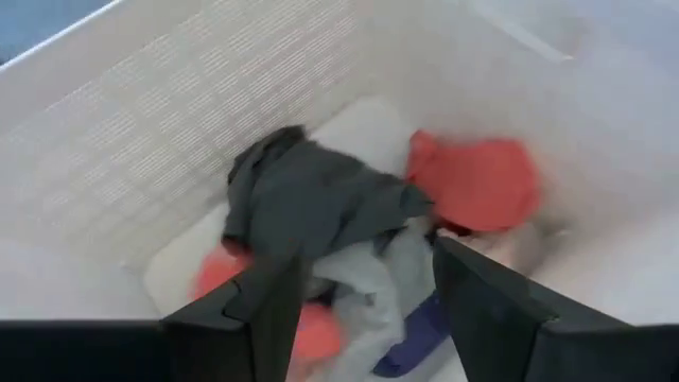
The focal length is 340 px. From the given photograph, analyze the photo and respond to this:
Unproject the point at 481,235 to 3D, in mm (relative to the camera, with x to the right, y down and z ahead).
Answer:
(125, 37, 307)

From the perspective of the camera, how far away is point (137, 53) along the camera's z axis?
0.696ft

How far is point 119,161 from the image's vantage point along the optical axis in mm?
253

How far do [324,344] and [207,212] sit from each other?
193 mm

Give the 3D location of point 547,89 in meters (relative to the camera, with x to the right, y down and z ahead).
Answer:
(0.141, -0.071, 0.232)

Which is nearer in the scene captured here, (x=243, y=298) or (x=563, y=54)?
(x=243, y=298)

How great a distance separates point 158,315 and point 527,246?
342 mm

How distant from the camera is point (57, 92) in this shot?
197 mm

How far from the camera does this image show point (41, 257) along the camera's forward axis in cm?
24.0

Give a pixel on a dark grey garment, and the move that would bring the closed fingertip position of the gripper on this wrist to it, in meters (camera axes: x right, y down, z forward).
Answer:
[309, 196], offset (-0.036, -0.017, 0.161)

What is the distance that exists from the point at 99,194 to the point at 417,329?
0.899 ft

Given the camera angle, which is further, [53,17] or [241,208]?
[53,17]

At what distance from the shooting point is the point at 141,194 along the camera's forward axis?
28.7 centimetres

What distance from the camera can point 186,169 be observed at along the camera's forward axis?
30.3cm

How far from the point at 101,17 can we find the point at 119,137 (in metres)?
0.081

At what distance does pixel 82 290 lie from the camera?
0.251 metres

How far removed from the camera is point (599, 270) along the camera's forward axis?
21.7 cm

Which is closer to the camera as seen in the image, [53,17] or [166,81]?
[166,81]
